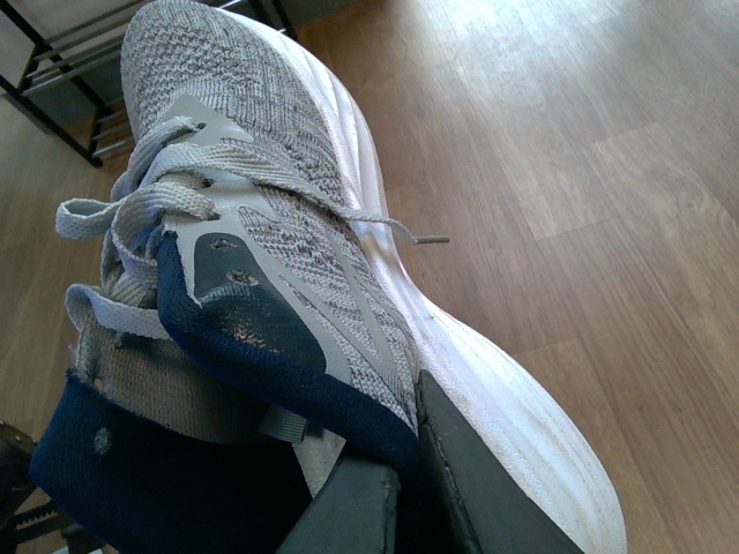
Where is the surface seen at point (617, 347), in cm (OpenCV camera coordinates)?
(29.3, 7.8, 54.2)

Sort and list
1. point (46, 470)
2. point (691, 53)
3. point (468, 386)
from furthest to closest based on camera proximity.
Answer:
point (691, 53) → point (468, 386) → point (46, 470)

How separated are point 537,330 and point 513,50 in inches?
20.86

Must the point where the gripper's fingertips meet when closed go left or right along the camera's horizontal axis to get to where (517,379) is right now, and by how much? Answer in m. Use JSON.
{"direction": "right", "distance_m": 0.037}

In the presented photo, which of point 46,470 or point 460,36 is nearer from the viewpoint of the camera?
point 46,470

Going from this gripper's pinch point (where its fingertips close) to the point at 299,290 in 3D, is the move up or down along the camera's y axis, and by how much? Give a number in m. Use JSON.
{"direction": "up", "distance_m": 0.021}

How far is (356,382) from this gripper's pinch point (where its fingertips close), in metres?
0.028

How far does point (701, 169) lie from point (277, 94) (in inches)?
25.92

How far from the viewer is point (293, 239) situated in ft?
0.338

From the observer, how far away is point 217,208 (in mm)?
101

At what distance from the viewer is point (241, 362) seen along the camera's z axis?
0.070m

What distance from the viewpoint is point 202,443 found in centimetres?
11.3

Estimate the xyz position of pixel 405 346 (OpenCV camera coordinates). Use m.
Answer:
(0.008, 0.014, 0.097)

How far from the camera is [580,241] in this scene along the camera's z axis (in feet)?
1.993

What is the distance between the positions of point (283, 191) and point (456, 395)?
69 mm

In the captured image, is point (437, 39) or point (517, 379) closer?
point (517, 379)

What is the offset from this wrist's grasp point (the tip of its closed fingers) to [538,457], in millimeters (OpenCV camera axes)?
(37, 24, 20)

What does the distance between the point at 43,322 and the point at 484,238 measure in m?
0.819

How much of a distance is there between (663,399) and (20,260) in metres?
1.190

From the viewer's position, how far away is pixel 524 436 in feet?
0.401

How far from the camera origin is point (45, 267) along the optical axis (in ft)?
3.088

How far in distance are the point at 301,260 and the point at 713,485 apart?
560mm

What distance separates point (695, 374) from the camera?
0.510 metres

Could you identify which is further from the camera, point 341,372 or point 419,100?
point 419,100

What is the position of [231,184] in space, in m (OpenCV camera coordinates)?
(-0.033, -0.024, 0.110)

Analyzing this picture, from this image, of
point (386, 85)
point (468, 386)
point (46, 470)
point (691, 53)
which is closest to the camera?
point (46, 470)

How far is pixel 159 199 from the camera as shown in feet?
0.321
